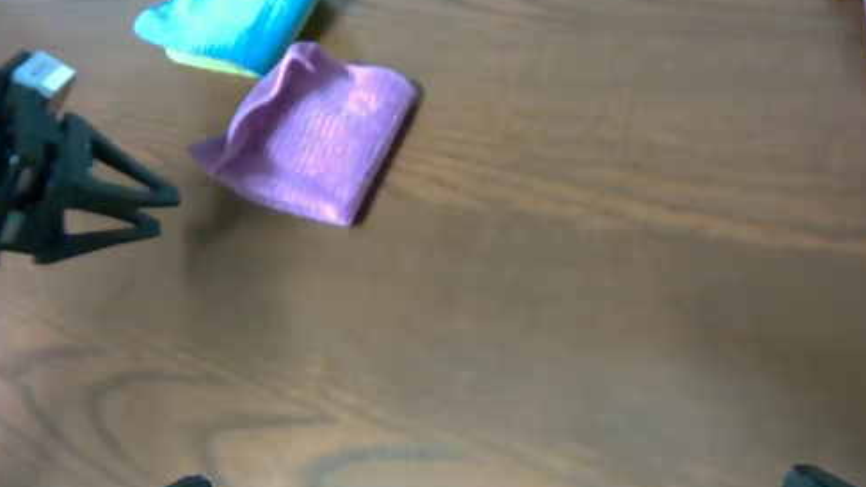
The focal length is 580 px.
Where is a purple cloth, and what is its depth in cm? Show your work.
Position in the image: (303, 148)
Opposite edges: (248, 97), (379, 165)
Size in the image = sqrt((379 - 248)**2 + (165 - 97)**2) = 148 px
True size ~ 11.6 cm
Distance = focal length * true size / size in the image = 580 * 11.6 / 148 = 45.5 cm
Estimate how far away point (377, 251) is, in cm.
44.1
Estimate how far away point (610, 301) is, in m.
0.379
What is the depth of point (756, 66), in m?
0.435
